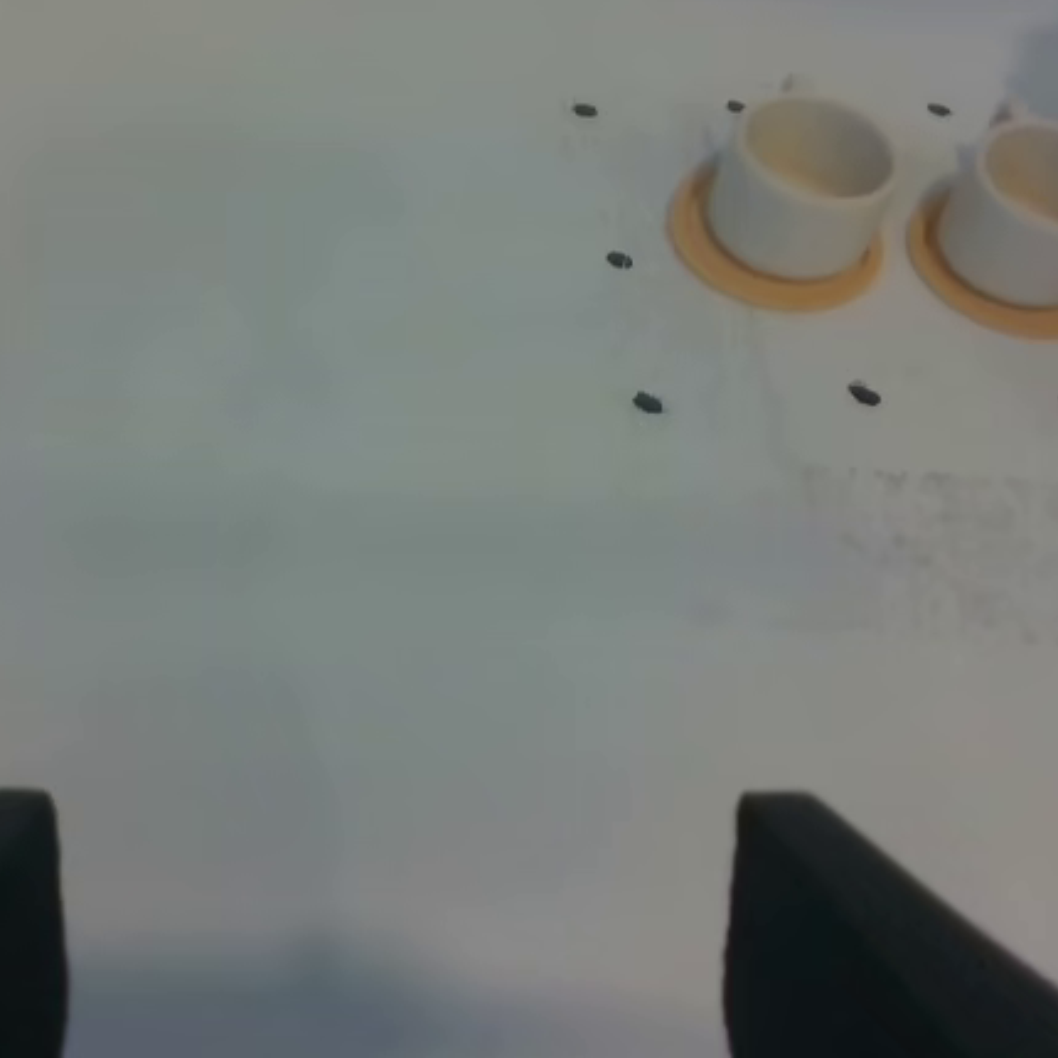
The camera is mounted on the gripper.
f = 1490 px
Width across the cup seen at <805, 173>, please. -> around 1.9 in
